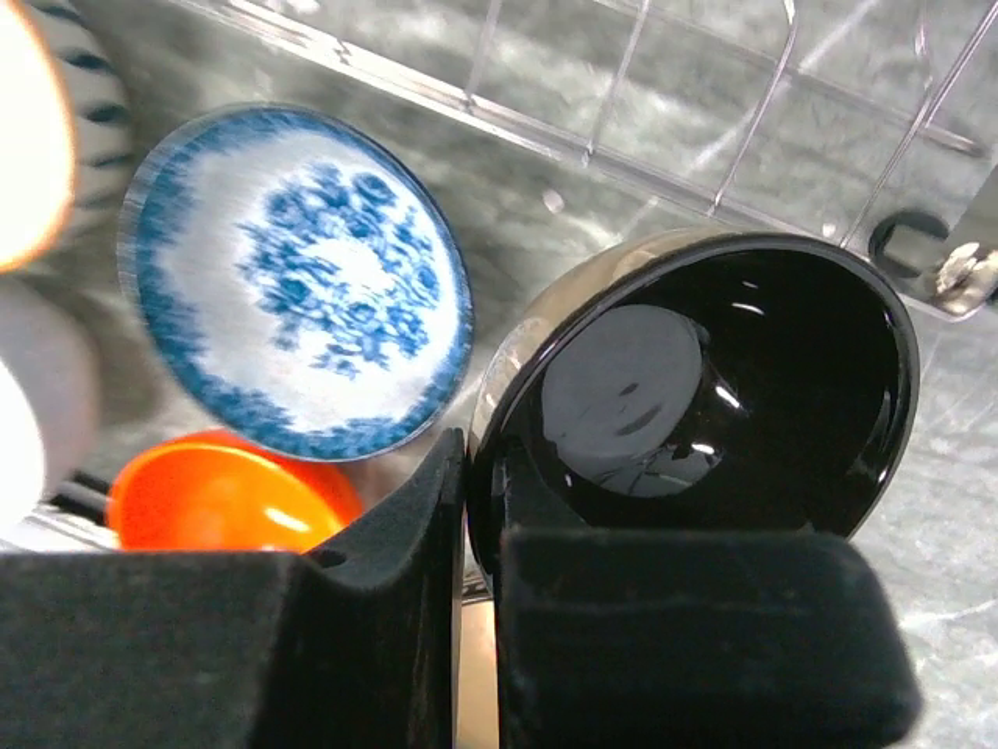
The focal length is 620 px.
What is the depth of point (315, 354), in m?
0.248
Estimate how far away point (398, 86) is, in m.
0.220
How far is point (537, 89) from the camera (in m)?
0.213
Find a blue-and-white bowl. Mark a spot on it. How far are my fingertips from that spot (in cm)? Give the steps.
Where the fingertips would meet: pixel (498, 439), depth ≈ 14.9 cm
Blue-and-white bowl: pixel (292, 269), depth ≈ 24.2 cm
Ahead = object depth − fingertip depth = 24.2 − 14.9 = 9.3 cm
Right of the fingertips ≈ -8.3 cm
Down from the fingertips ≈ -5.7 cm
Distance = √(ahead² + right² + down²) = √(9.3² + (-8.3)² + (-5.7)²) = 13.7 cm
